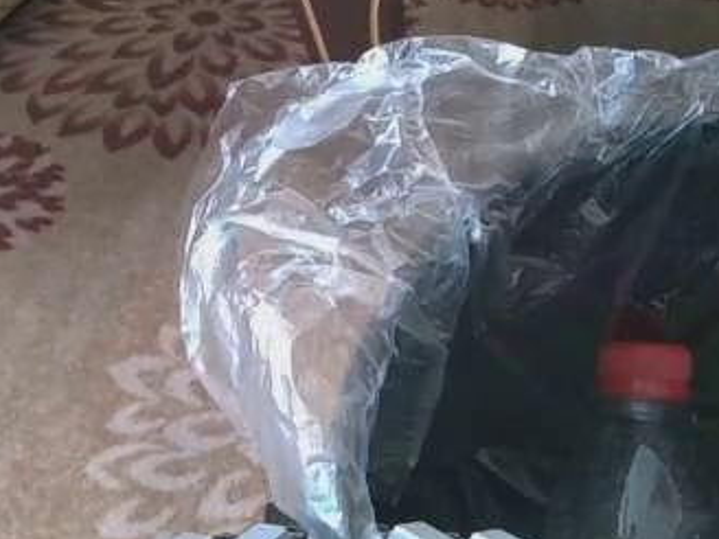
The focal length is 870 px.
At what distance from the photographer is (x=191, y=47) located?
1.107 metres

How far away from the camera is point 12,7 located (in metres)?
1.056

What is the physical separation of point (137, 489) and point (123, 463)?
0.027m

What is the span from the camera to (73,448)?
0.673 metres

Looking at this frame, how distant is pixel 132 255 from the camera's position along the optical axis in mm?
834

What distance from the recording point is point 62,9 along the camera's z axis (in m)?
1.148

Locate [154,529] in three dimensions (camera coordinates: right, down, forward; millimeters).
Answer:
(-153, 195, 627)

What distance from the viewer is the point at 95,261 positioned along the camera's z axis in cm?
82.5

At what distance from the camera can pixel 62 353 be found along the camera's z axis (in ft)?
2.427

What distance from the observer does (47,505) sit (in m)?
0.635

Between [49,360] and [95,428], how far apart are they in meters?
0.088

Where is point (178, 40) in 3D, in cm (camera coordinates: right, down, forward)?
(-23.5, -29.5, 111.7)

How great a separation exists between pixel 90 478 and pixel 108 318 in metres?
0.169

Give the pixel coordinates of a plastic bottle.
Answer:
(643, 437)
